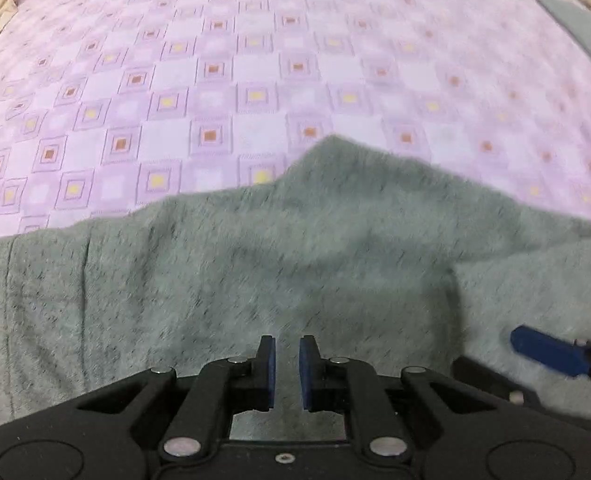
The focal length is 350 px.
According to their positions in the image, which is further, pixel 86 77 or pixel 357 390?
pixel 86 77

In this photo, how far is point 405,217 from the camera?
0.729ft

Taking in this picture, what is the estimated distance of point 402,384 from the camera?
92 mm

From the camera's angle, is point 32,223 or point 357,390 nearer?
point 357,390

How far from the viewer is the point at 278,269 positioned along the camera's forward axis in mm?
204

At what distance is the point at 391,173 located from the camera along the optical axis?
0.232m

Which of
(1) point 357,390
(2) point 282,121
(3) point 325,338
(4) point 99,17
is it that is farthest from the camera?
(4) point 99,17

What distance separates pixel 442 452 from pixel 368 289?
0.151 m

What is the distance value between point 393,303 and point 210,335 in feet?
0.353

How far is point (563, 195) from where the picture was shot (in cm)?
24.6

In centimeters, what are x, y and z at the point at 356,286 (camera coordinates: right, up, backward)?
(3.6, -2.7, -20.4)

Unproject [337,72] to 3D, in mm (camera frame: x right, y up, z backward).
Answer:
(36, 145, -281)

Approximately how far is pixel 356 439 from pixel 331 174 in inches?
7.33

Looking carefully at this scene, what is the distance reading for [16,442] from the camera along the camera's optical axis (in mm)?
46

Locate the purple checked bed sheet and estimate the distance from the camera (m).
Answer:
[236, 74], 0.281 m

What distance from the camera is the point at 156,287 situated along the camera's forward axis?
19.7 centimetres

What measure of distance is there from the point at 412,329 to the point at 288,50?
10.10 inches

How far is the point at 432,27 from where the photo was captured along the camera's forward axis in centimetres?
31.6
